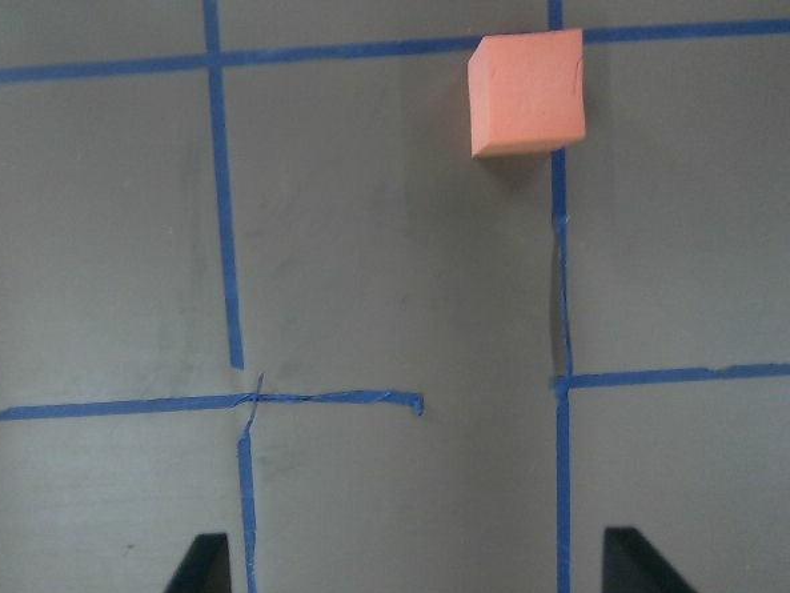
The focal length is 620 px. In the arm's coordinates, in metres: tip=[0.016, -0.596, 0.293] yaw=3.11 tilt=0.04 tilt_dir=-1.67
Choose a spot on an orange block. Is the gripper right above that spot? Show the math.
Orange block: at (525, 79)
Where the gripper would land: (385, 375)
Gap right in the image ≈ 0.086 m
Gap up in the image ≈ 0.188 m
Image right, in the arm's axes = (cos(yaw), sin(yaw)) = (cos(3.11), sin(3.11)) = (-1.000, 0.032)
Image up, in the arm's axes = (-sin(yaw), cos(yaw)) = (-0.032, -1.000)
Move = gap right * image right + gap up * image up = 0.086 * (-1.000, 0.032) + 0.188 * (-0.032, -1.000) = (-0.092, -0.185) m
New position = tip + move = (0.016, -0.596) + (-0.092, -0.185) = (-0.076, -0.781) m
Length of the move = sqrt((-0.092)^2 + (-0.185)^2) = 0.207 m
Lined up (within 0.02 m)? 0.207 >= 0.02, so no
